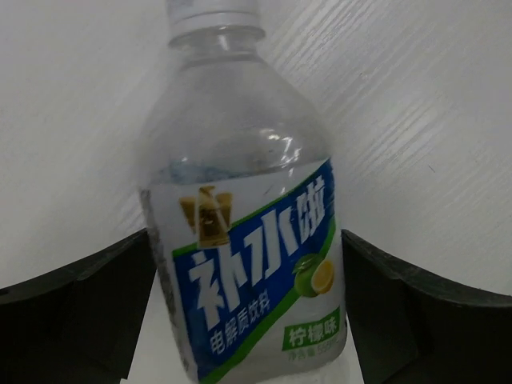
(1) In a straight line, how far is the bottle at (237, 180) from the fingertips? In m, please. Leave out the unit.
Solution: 0.056
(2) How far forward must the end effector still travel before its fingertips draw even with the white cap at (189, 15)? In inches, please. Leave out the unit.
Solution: 2.3
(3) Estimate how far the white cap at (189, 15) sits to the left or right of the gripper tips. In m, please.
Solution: left 0.023
